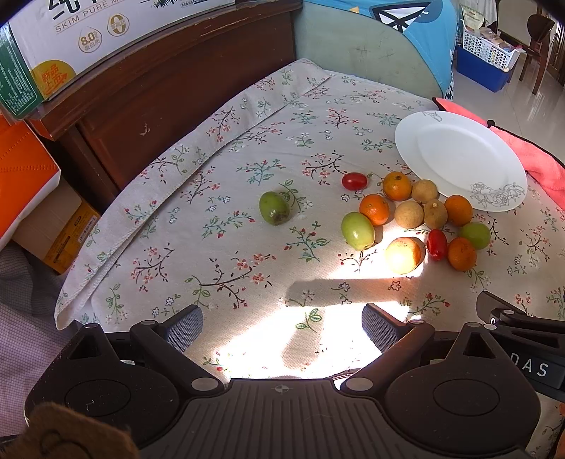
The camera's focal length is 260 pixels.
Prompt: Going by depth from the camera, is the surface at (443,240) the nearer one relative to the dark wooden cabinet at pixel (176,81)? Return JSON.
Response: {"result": true}

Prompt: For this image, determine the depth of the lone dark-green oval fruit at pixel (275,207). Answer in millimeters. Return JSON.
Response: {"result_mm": 246}

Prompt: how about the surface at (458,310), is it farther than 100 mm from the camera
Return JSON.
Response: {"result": true}

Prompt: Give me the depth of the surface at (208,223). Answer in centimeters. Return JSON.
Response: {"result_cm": 27.3}

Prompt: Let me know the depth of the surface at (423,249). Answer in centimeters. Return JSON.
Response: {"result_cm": 22.7}

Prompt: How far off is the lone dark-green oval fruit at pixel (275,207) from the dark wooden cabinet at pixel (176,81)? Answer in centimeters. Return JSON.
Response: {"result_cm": 20.8}

